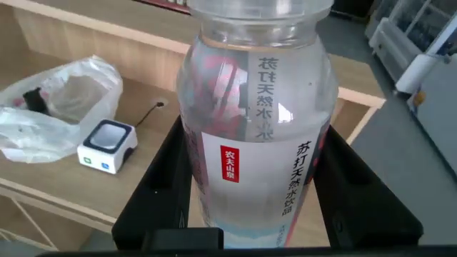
To fit around the small white barcode scanner, the fingers should spread 10 cm.
Comparing the bag and the bottle, the smaller distance from the camera belongs to the bottle.
